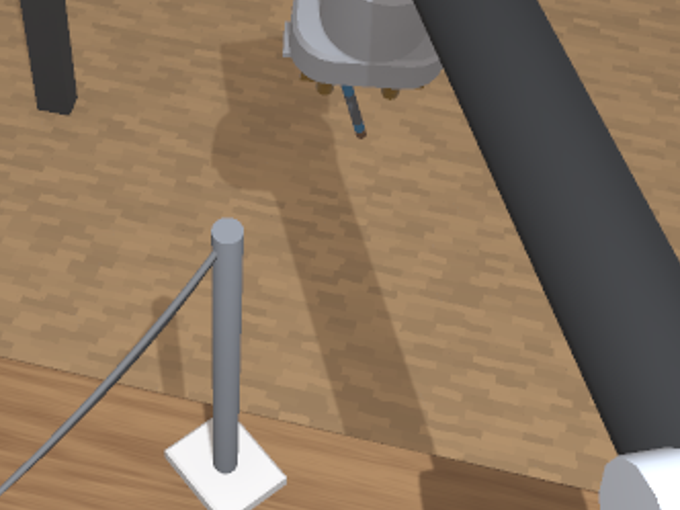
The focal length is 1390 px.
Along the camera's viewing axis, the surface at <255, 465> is 944mm out.
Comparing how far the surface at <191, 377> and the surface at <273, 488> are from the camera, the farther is the surface at <191, 377>.
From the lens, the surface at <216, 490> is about 931mm away.
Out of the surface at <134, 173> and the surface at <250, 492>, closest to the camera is the surface at <250, 492>.
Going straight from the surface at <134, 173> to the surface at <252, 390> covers 417mm.
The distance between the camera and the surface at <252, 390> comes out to 1928mm.
